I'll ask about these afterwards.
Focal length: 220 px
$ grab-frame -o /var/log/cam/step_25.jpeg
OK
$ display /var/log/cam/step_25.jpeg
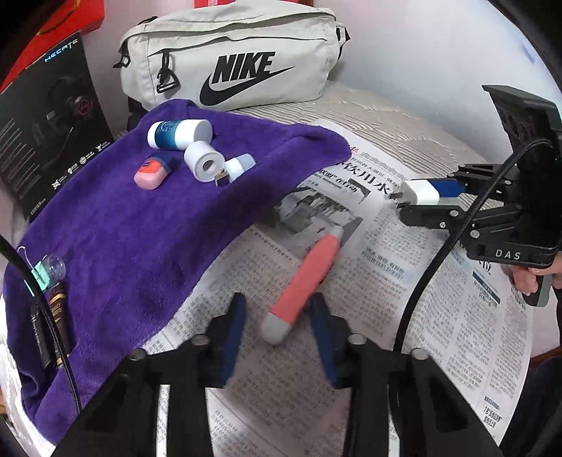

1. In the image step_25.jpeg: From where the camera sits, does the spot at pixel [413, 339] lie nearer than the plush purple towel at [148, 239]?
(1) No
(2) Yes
(2)
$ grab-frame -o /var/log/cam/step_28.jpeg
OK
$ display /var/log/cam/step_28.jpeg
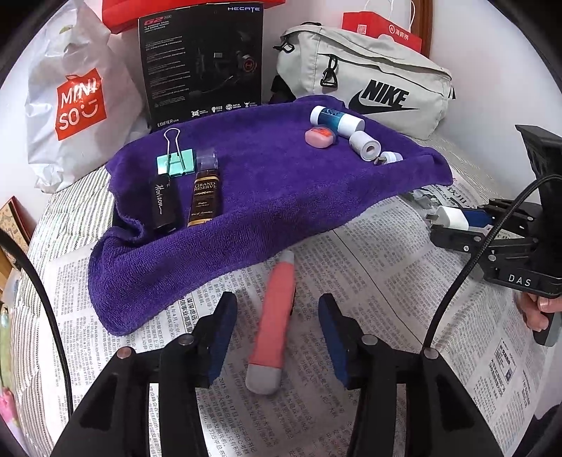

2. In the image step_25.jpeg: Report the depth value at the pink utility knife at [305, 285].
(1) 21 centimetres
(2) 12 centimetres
(2)
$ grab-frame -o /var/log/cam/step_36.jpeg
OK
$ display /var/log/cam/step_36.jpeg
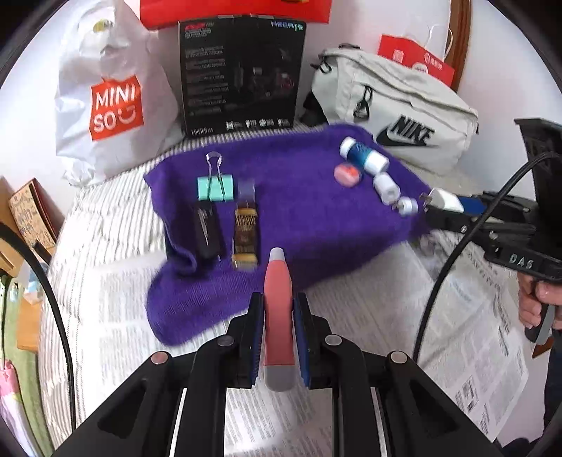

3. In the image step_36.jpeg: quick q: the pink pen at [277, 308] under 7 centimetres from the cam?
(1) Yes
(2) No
(2)
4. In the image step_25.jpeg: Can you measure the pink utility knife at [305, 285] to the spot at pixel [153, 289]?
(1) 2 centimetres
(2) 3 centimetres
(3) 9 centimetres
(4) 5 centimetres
(3)
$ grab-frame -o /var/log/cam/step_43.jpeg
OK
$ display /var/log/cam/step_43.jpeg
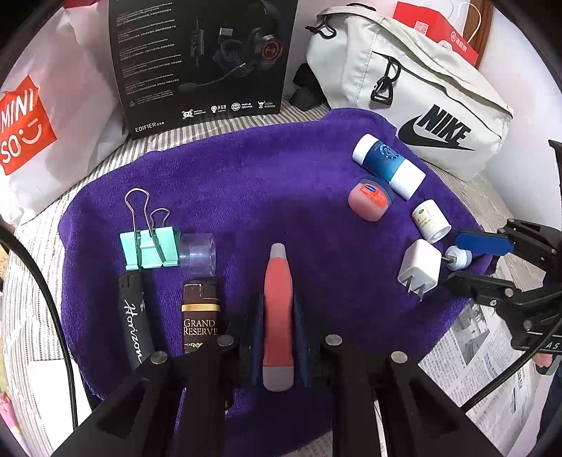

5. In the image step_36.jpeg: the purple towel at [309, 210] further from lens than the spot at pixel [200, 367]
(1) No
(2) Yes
(2)
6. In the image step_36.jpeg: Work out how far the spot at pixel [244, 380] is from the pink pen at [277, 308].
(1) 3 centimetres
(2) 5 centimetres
(2)
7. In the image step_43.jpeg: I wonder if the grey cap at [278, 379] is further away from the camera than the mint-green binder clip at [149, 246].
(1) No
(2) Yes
(1)
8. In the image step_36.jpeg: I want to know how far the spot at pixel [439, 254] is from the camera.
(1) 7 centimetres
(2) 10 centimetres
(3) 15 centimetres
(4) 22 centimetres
(4)
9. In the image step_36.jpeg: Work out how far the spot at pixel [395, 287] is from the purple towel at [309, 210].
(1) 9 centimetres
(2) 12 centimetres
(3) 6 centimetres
(2)
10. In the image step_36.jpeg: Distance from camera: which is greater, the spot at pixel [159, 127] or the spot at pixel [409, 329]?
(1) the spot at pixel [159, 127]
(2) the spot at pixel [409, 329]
(1)
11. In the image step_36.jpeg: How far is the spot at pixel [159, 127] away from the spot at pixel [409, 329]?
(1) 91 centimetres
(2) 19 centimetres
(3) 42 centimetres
(3)
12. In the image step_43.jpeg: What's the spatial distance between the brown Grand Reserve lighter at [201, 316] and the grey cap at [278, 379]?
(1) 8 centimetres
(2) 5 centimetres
(2)
